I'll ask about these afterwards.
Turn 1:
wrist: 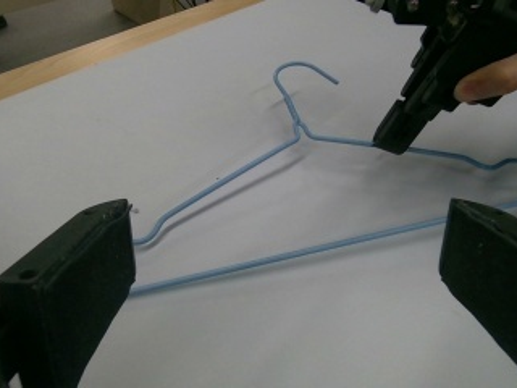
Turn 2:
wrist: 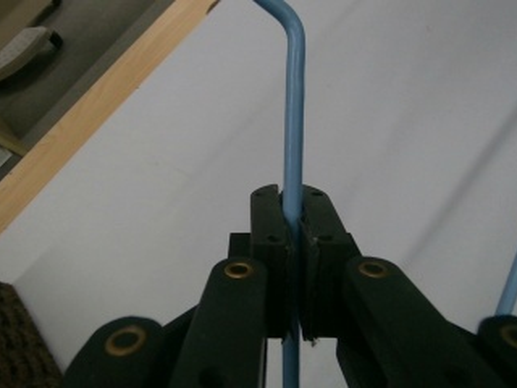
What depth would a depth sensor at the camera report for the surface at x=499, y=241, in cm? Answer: 21.6
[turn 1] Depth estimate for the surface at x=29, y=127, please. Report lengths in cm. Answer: 32.4
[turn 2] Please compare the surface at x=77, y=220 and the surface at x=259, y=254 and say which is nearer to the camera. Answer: surface at x=259, y=254
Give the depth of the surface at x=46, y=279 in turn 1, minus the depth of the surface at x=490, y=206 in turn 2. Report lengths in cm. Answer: -16.6
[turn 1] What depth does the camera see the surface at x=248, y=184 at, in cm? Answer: 28.7
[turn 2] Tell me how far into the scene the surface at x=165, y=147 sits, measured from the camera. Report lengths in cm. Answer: 32.9
